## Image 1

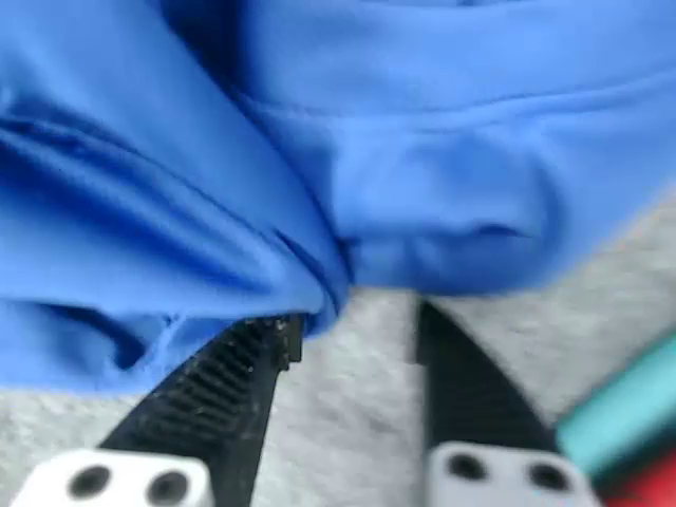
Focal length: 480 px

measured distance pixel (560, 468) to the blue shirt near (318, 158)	91 mm
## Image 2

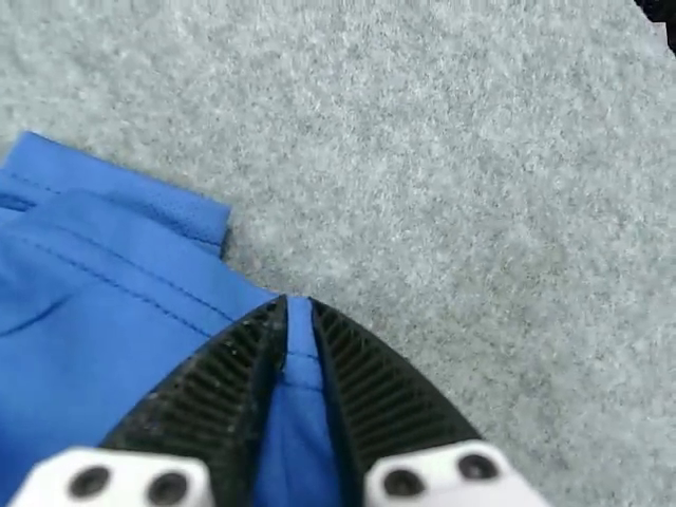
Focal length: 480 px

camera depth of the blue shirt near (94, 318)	127 mm
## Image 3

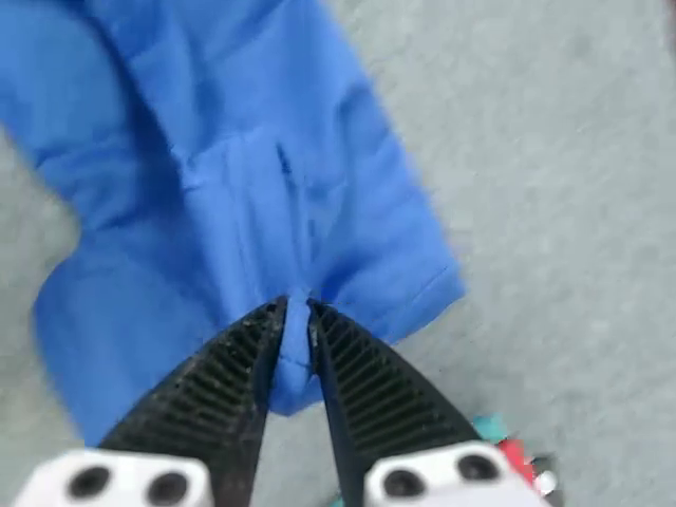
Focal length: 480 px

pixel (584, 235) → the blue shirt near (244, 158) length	223 mm
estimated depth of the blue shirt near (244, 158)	250 mm
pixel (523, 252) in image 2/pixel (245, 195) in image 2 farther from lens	pixel (523, 252) in image 2
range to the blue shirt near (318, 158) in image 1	132 mm
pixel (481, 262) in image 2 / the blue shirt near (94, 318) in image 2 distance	130 mm
